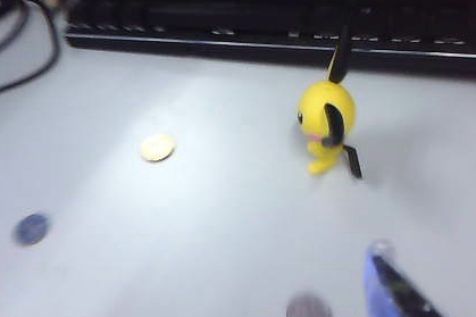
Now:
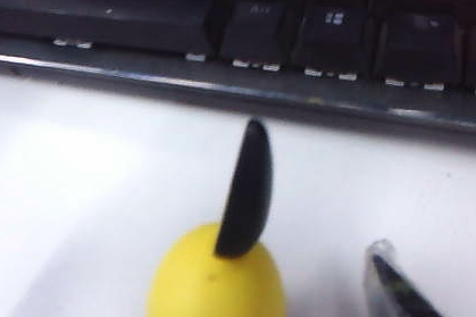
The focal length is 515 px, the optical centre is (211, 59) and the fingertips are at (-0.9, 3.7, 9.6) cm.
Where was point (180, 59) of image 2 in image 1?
[285, 36]
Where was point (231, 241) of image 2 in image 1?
[336, 74]
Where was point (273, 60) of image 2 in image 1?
[335, 34]
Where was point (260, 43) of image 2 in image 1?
[329, 23]
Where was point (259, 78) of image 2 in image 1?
[328, 42]
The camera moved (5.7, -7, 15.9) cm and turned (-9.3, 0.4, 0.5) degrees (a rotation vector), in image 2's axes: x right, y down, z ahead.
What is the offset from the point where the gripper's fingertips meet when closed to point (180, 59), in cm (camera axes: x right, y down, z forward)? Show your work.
Match in image 1: (285, 36)
Lens distortion: small
With the camera's turn undone = (285, 36) rotated by (9.3, -0.4, -0.5) degrees = (282, -50)
Disparity in y = -50 - 59 = -109 px
Pixels from centre = -50 - 59 = -109 px
Depth = (focal length * move down - pixels from centre * move ahead) / disparity = (515 * (-7) - (-109) * 15.9) / (-109) = (-3605 - (-1733.1)) / (-109) = -1871.9 / (-109) = 17.2 cm
Right of the camera = (x - centre x) * depth / focal length = (180 - 211) * 17.2 / 515 = -1.0 cm
Down from the camera = (y - centre y) * depth / focal length = (59 - 59) * 17.2 / 515 = 0.0 cm
Offset = (right, down, depth) - fingertips = (-1.0, 0.0, 17.2) - (-0.9, 3.7, 9.6) = (-0.1, -3.7, 7.6) cm
Between the fingers? no
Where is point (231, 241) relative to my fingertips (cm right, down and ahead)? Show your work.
Match in image 1: (336, 74)
Lens distortion: small
With the camera's turn undone = (336, 74) rotated by (9.3, -0.4, -0.5) degrees = (333, -11)
Disparity in y = -11 - 241 = -252 px
Pixels from centre = -11 - 59 = -70 px
Depth = (focal length * move down - pixels from centre * move ahead) / disparity = (515 * (-7) - (-70) * 15.9) / (-252) = (-3605 - (-1113)) / (-252) = -2492 / (-252) = 9.9 cm
Right of the camera = (x - centre x) * depth / focal length = (231 - 211) * 9.9 / 515 = 0.4 cm
Down from the camera = (y - centre y) * depth / focal length = (241 - 59) * 9.9 / 515 = 3.5 cm
Offset = (right, down, depth) - fingertips = (0.4, 3.5, 9.9) - (-0.9, 3.7, 9.6) = (1.3, -0.2, 0.3) cm
Between the fingers? yes
